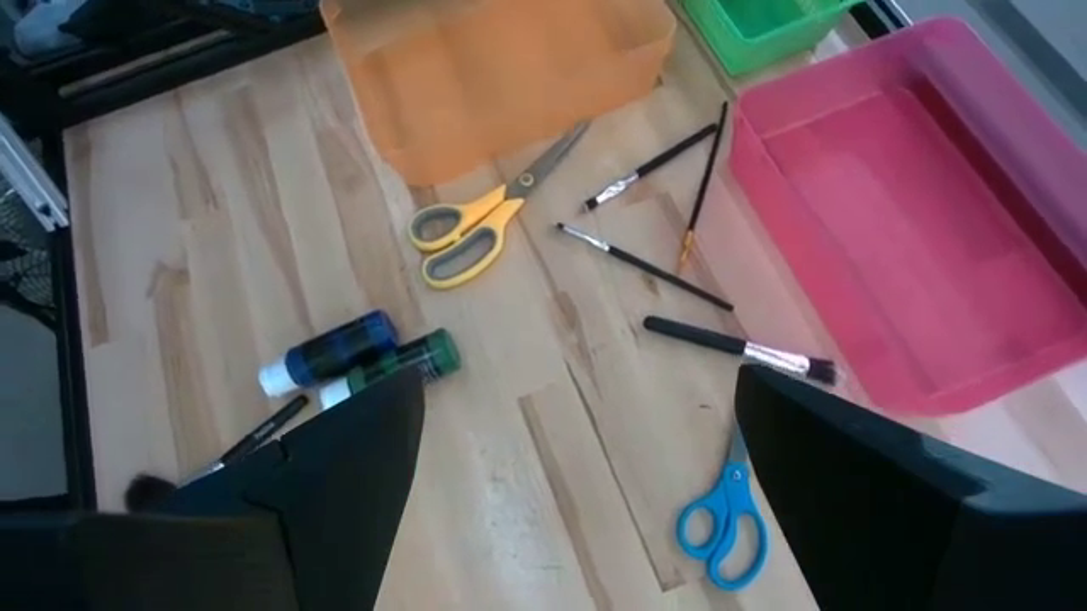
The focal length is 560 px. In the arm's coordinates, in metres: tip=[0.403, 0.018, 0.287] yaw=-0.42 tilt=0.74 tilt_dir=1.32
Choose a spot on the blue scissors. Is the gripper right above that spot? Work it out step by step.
Blue scissors: pixel (726, 501)
Going straight down, the gripper lands at: (618, 479)
Gap right in the picture ≈ 0.071 m
Gap up in the picture ≈ -0.014 m
Picture right, in the arm's axes = (cos(yaw), sin(yaw)) = (cos(-0.42), sin(-0.42)) = (0.913, -0.408)
Picture up, in the arm's axes = (-sin(yaw), cos(yaw)) = (0.408, 0.913)
Move = gap right × picture right + gap up × picture up = 0.071 × (0.913, -0.408) + (-0.014) × (0.408, 0.913) = (0.059, -0.042) m
Goal = tip + move = (0.403, 0.018) + (0.059, -0.042) = (0.462, -0.024) m
Length of the move = √(0.059² + (-0.042)²) = 0.072 m
Lined up (within 0.02 m)? 0.072 ≥ 0.02, so no
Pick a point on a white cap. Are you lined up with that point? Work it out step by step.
White cap: pixel (274, 375)
Going straight down, the gripper lands at: (618, 479)
Gap right in the picture ≈ -0.245 m
Gap up in the picture ≈ 0.070 m
Picture right, in the arm's axes = (cos(yaw), sin(yaw)) = (cos(-0.42), sin(-0.42)) = (0.913, -0.408)
Picture up, in the arm's axes = (-sin(yaw), cos(yaw)) = (0.408, 0.913)
Move = gap right × picture right + gap up × picture up = -0.245 × (0.913, -0.408) + 0.070 × (0.408, 0.913) = (-0.195, 0.164) m
Goal = tip + move = (0.403, 0.018) + (-0.195, 0.164) = (0.208, 0.182) m
Length of the move = √((-0.195)² + 0.164²) = 0.255 m
Lined up (within 0.02 m)? 0.255 ≥ 0.02, so no
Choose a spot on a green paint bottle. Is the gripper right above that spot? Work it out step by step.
Green paint bottle: pixel (432, 355)
Going straight down, the gripper lands at: (618, 479)
Gap right in the picture ≈ -0.126 m
Gap up in the picture ≈ 0.082 m
Picture right, in the arm's axes = (cos(yaw), sin(yaw)) = (cos(-0.42), sin(-0.42)) = (0.913, -0.408)
Picture up, in the arm's axes = (-sin(yaw), cos(yaw)) = (0.408, 0.913)
Move = gap right × picture right + gap up × picture up = -0.126 × (0.913, -0.408) + 0.082 × (0.408, 0.913) = (-0.082, 0.126) m
Goal = tip + move = (0.403, 0.018) + (-0.082, 0.126) = (0.321, 0.144) m
Length of the move = √((-0.082)² + 0.126²) = 0.150 m
Lined up (within 0.02 m)? 0.150 ≥ 0.02, so no
